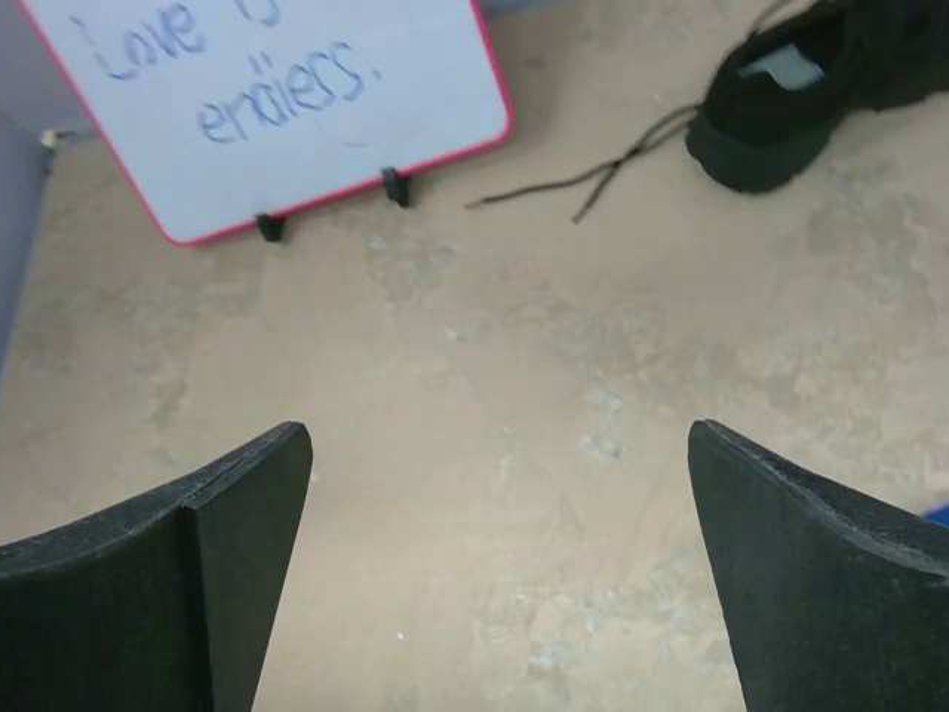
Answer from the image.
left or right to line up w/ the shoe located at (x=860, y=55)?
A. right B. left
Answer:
A.
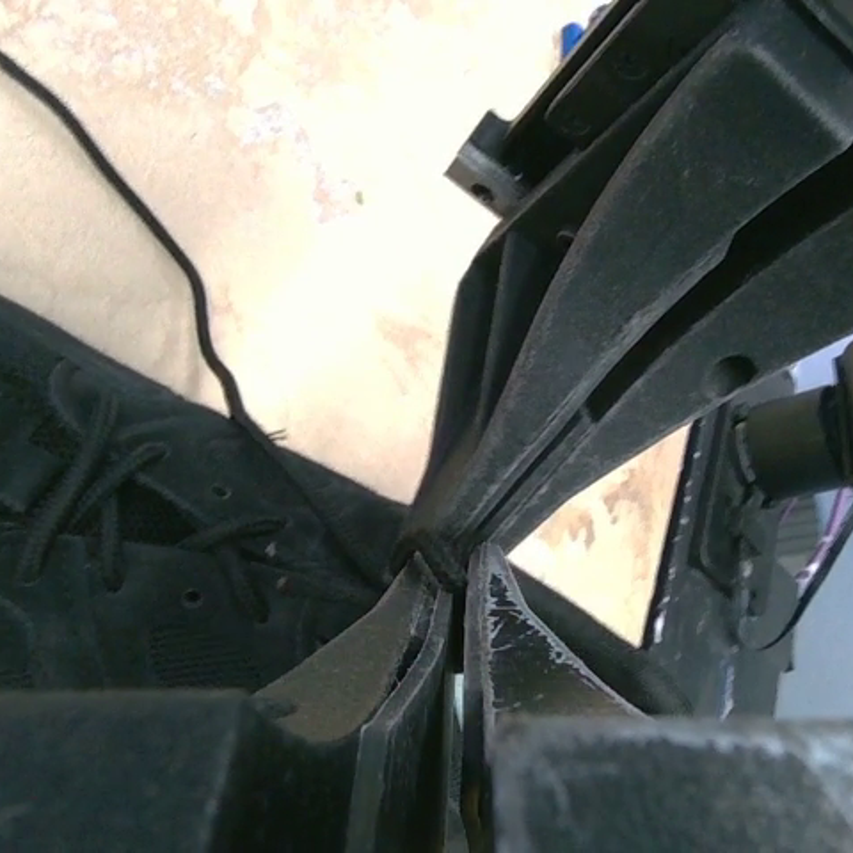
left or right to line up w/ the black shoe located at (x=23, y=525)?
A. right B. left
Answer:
B.
